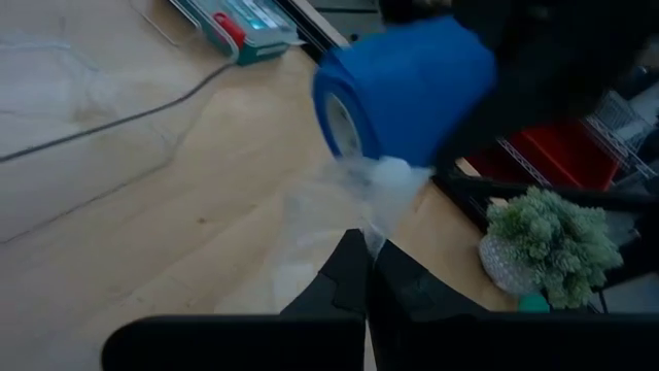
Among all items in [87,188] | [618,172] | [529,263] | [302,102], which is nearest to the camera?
[87,188]

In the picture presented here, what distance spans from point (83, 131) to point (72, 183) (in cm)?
4.9

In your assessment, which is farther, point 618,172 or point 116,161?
point 618,172

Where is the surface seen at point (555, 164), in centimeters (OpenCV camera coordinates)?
(109.6, -11.9, 161.5)

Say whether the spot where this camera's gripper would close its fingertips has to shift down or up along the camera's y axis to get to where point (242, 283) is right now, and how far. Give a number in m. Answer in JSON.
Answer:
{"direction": "down", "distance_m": 0.053}

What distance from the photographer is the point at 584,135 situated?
165.0cm

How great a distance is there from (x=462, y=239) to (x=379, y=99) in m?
0.42

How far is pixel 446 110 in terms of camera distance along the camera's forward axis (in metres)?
0.12

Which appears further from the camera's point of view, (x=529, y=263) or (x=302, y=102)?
(x=302, y=102)

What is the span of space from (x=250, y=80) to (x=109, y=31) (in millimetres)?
148

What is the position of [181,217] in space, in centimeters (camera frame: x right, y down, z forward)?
(-11.4, 2.2, 25.3)

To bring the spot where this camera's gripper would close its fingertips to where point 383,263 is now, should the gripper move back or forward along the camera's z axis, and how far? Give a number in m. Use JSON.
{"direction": "back", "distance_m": 0.030}

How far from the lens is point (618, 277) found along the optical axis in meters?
0.46

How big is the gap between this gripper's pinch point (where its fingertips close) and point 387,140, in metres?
0.04

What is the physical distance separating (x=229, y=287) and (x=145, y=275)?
0.183 feet

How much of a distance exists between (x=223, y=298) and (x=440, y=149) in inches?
7.35

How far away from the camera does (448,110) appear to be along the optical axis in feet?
0.39

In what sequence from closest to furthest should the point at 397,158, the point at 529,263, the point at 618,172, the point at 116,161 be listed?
the point at 397,158 < the point at 116,161 < the point at 529,263 < the point at 618,172

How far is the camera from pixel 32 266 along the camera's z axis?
0.18 m

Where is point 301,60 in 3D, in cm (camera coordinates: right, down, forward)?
(-4.7, -20.1, 52.0)

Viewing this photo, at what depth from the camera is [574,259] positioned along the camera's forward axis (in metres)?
0.35

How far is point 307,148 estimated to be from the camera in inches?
15.50

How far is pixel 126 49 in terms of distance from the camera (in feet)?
1.05

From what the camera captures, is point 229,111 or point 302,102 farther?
point 302,102

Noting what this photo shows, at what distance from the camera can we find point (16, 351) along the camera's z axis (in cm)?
16.3

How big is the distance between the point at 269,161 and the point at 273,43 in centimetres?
18.0

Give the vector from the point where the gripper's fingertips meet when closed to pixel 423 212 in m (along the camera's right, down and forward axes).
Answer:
(0.117, 0.014, 0.351)
